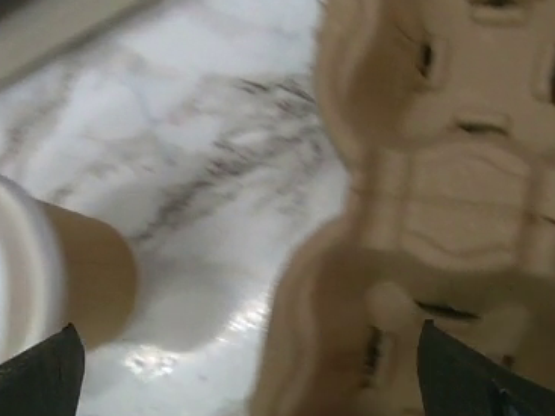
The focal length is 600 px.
The distance between the camera and the point at (318, 179) comes out to 27.4 cm.
Seen from the camera, the point at (507, 218) lies at a depth of 16.8 cm.
The point at (94, 31) lies at roughly 32.2 cm from the camera.
The image puts the point at (153, 245) at a depth of 29.7 cm.
Along the camera's viewing axis, the point at (88, 384) is 30.1 cm out.
The camera sees the point at (132, 111) at a depth of 30.9 cm.
The point at (177, 313) is at a depth of 28.9 cm.
